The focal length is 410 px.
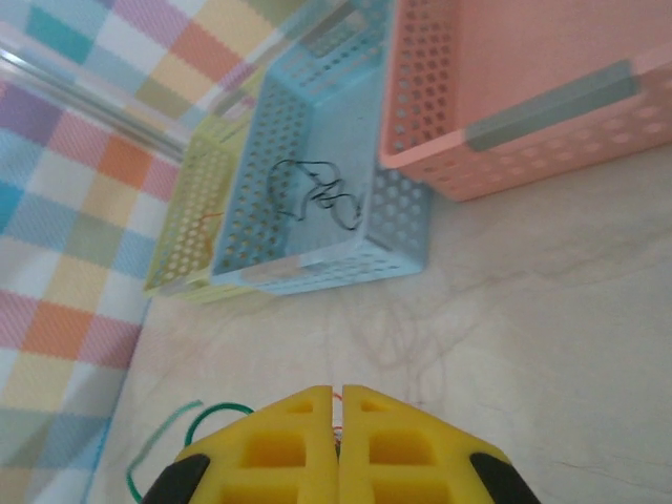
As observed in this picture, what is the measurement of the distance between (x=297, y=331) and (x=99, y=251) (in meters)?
0.555

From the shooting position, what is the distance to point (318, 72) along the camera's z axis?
0.501 metres

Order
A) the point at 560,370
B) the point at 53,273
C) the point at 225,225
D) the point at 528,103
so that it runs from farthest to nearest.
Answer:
1. the point at 53,273
2. the point at 225,225
3. the point at 560,370
4. the point at 528,103

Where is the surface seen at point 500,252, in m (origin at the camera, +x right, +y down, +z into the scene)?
(0.116, -0.001, 0.283)

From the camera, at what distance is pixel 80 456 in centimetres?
71.7

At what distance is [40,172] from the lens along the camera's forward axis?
28.90 inches

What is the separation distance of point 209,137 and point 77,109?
327mm

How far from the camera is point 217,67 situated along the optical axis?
660mm

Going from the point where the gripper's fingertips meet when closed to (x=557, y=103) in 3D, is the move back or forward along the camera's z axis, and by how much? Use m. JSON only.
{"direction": "forward", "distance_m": 0.103}

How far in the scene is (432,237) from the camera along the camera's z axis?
0.331 metres

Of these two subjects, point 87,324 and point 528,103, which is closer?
point 528,103

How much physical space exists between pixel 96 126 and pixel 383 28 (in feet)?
2.111

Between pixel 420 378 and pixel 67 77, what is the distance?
2.712 ft

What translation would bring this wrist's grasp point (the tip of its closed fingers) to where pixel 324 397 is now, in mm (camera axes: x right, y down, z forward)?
(-3, -6, -9)

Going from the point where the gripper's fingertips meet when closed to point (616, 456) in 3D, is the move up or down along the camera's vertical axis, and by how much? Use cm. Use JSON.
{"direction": "down", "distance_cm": 6.4}

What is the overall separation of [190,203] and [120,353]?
0.360 m

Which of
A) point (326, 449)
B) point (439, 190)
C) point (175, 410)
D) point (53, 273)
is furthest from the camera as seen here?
point (53, 273)

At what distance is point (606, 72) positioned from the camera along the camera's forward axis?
182 mm

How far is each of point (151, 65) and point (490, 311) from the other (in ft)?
2.221

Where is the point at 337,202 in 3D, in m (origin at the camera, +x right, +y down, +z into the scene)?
(0.007, -0.054, 0.437)

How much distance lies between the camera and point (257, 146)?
0.478m

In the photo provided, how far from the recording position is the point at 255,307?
49.2 cm

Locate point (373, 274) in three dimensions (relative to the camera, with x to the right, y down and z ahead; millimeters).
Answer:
(35, 17, 341)

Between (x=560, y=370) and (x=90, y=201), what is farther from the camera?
(x=90, y=201)

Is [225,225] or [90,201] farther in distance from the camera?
[90,201]

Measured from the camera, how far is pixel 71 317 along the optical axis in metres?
0.737

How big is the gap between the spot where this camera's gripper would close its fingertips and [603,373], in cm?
18.9
